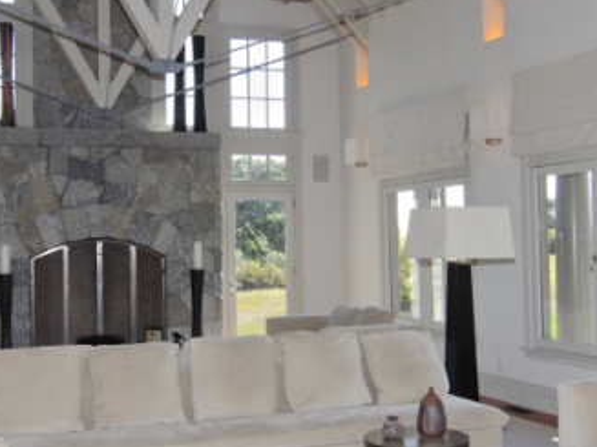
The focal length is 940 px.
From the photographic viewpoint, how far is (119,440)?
177 inches

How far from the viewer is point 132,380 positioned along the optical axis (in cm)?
489

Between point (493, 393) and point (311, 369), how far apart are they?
3.27 metres

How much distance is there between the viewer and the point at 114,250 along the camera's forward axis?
9.57 m

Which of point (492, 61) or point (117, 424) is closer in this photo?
point (117, 424)

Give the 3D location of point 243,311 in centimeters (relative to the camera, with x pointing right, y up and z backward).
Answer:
(-62, -99, -1064)

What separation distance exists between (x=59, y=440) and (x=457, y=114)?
16.6 feet

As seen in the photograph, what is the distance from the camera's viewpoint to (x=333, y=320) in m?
8.40

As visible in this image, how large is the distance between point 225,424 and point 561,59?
13.0 ft

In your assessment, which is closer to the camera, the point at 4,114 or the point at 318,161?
the point at 4,114

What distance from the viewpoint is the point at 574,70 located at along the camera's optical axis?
6886 millimetres

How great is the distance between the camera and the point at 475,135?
7.89 meters

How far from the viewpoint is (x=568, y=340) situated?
23.8ft

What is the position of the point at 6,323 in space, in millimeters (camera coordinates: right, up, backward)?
(-2581, -886, -8256)

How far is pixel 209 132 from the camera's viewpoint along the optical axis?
10224mm

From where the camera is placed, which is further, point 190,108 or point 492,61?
point 190,108

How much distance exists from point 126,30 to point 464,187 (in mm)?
4008

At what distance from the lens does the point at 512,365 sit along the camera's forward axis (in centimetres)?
782

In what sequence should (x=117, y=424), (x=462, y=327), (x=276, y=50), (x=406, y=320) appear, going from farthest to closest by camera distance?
(x=276, y=50) > (x=406, y=320) > (x=462, y=327) > (x=117, y=424)

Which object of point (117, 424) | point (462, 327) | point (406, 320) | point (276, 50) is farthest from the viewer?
point (276, 50)

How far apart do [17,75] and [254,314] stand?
12.1 feet

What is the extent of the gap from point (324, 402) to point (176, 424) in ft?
2.79

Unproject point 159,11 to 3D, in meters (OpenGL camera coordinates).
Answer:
(-1.17, 1.79, -7.89)
